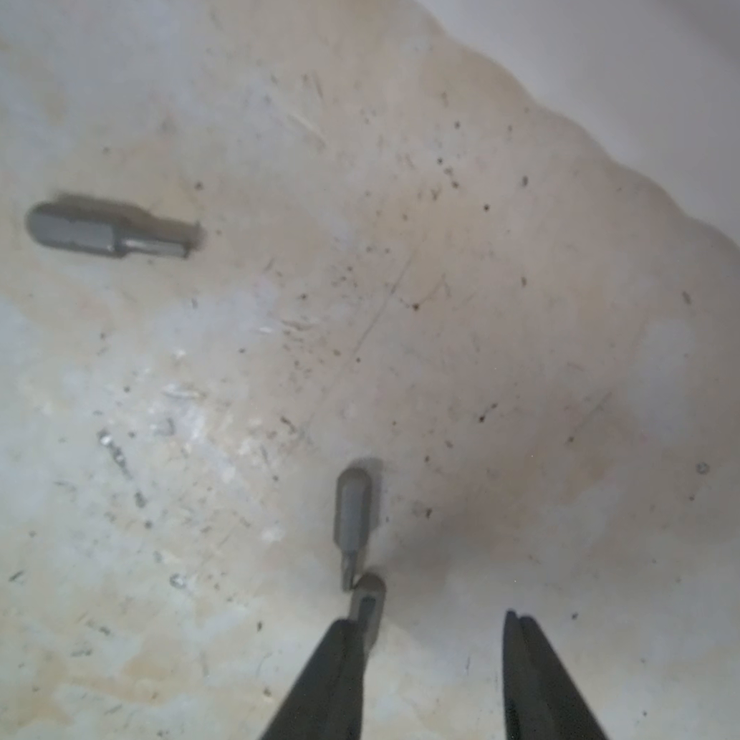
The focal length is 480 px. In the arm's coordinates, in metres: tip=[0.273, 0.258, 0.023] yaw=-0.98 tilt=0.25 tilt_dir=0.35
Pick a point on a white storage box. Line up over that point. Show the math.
White storage box: pixel (723, 44)
Where the gripper would land: (436, 582)
Error right in the image ≈ 0.048 m
Error up in the image ≈ 0.099 m
Image right, in the arm's axes = (cos(yaw), sin(yaw)) = (cos(-0.98), sin(-0.98)) = (0.557, -0.830)
Image up, in the arm's axes = (-sin(yaw), cos(yaw)) = (0.830, 0.557)
Move = error right × image right + error up × image up = 0.048 × (0.557, -0.830) + 0.099 × (0.830, 0.557) = (0.109, 0.015) m
Goal = tip + move = (0.273, 0.258) + (0.109, 0.015) = (0.382, 0.273) m
Length of the move = √(0.109² + 0.015²) = 0.110 m
Lined up before moving (within 0.02 m)? 0.110 ≥ 0.02, so no
